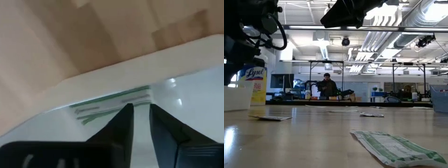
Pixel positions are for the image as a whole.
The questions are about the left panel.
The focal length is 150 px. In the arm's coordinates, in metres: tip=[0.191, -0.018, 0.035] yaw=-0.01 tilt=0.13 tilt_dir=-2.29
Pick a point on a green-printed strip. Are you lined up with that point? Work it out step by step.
Green-printed strip: at (112, 101)
Where the gripper would land: (144, 89)
Gap right in the image ≈ -0.029 m
Gap up in the image ≈ -0.010 m
Image right, in the arm's axes = (cos(yaw), sin(yaw)) = (cos(-0.01), sin(-0.01)) = (1.000, -0.010)
Image up, in the arm's axes = (-sin(yaw), cos(yaw)) = (0.010, 1.000)
Move = gap right · image right + gap up · image up = -0.029 · (1.000, -0.010) + (-0.010) · (0.010, 1.000) = (-0.029, -0.010) m
Target = tip + move = (0.191, -0.018) + (-0.029, -0.010) = (0.162, -0.028) m
Length of the move = √((-0.029)² + (-0.010)²) = 0.031 m
Lined up (within 0.02 m)? 0.031 ≥ 0.02, so no
